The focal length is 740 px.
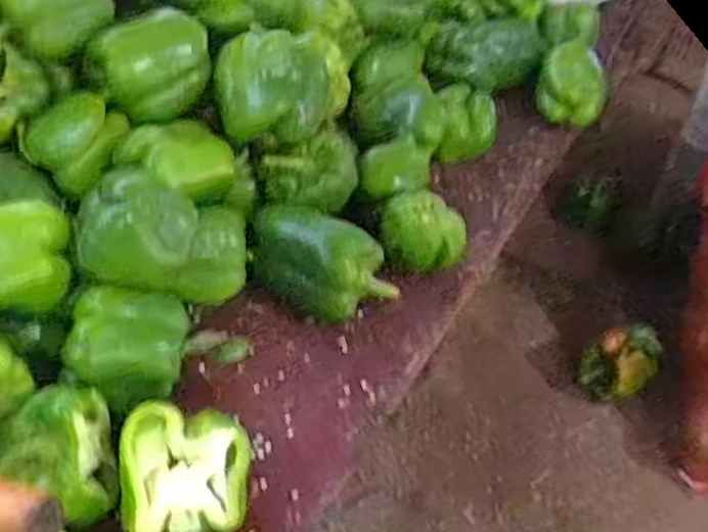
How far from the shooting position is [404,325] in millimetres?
688

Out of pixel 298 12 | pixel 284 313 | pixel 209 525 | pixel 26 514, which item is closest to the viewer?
pixel 26 514

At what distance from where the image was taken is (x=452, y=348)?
3.415 feet

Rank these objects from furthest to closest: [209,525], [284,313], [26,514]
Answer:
1. [284,313]
2. [209,525]
3. [26,514]

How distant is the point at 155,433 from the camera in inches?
20.25

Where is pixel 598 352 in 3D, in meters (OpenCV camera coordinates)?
(0.346, 0.123, 1.056)

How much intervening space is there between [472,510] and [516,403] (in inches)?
6.60

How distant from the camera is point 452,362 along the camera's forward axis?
103.9cm

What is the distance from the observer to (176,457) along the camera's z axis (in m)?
0.51

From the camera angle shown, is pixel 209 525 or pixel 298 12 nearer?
pixel 209 525

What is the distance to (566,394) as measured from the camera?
101.3 cm

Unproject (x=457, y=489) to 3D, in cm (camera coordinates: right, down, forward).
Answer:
(13.0, 27.9, 93.0)

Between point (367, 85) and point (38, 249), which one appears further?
point (367, 85)

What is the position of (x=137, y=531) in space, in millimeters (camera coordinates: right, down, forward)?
(-141, 173, 485)

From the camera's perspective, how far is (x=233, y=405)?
61.5 cm

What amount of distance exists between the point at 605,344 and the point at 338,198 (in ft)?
1.69

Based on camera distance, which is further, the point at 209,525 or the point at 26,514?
the point at 209,525

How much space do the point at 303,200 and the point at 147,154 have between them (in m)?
0.15

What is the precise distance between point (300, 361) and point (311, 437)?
76 mm

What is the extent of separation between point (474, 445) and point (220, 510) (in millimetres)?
552

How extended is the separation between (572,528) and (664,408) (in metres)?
0.19

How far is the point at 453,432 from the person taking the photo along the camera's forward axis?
1.00 meters

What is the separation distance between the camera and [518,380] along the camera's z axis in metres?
1.01
